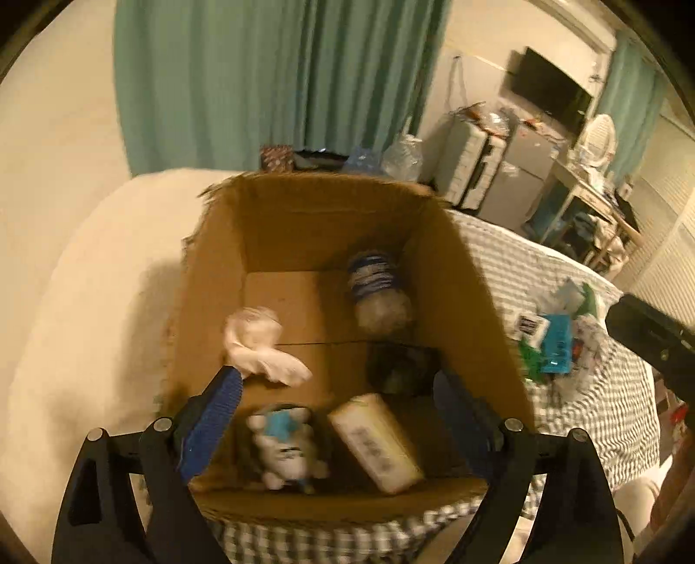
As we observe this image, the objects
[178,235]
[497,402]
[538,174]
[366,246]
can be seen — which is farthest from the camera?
[538,174]

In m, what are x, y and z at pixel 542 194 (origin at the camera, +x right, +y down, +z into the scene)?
(1.561, -0.759, 1.492)

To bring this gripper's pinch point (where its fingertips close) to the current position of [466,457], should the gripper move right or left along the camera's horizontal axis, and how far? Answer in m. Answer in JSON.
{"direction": "right", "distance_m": 0.046}

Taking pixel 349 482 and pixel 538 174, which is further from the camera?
pixel 538 174

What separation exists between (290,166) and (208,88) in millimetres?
900

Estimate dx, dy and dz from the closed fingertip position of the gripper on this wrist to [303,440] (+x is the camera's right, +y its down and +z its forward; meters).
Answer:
(-0.024, 0.067, 0.036)

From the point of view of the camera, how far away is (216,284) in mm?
197

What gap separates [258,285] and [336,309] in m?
0.093

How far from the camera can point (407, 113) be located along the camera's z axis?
4.946ft

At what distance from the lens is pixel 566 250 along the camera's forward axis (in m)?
1.399

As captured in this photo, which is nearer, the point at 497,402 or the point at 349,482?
the point at 497,402

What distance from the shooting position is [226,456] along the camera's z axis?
0.168 m

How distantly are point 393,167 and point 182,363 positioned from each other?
4.847 ft

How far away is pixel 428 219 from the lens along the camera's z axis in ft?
0.797

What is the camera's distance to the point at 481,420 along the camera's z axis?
0.242ft

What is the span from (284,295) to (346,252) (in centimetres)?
8.4

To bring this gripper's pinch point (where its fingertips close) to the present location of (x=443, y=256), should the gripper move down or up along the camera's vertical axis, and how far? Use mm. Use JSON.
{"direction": "up", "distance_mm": 69}

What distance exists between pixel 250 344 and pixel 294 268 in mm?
119

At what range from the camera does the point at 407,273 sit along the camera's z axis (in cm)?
29.0

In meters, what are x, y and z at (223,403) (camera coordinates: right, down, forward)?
(-0.044, 0.042, 0.090)

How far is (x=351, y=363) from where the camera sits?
0.852 ft

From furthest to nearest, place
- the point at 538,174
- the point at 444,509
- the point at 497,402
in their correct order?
1. the point at 538,174
2. the point at 444,509
3. the point at 497,402

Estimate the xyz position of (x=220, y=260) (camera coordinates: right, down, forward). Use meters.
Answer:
(-0.096, -0.027, 0.203)

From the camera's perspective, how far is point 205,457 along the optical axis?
0.070 metres

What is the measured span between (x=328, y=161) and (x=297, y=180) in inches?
66.72

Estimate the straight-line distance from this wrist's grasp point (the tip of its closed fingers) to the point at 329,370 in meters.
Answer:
0.129
